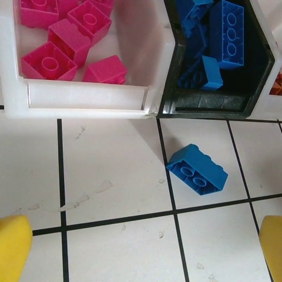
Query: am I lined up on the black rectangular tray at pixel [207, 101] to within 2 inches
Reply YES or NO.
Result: NO.
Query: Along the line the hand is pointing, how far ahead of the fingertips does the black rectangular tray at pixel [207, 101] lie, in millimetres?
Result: Something like 155 millimetres.
